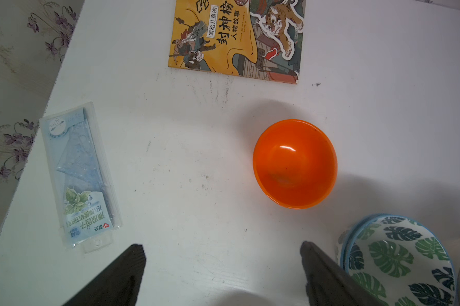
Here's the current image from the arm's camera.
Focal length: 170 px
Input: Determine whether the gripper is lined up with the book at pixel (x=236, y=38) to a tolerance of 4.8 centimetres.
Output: no
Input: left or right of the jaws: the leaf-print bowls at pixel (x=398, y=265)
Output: right
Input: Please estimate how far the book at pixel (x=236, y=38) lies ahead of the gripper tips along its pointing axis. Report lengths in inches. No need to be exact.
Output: roughly 12 inches
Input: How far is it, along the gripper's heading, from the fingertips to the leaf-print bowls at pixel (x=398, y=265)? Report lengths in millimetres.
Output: roughly 85 millimetres
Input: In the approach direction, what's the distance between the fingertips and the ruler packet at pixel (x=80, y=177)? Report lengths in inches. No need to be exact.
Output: roughly 7 inches
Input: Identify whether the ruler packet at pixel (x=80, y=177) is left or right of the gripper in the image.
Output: left
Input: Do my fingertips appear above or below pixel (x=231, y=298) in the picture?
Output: above
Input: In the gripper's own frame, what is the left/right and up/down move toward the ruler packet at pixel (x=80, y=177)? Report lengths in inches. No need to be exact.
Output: left 9 inches, then down 3 inches
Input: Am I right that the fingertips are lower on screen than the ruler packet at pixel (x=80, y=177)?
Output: yes
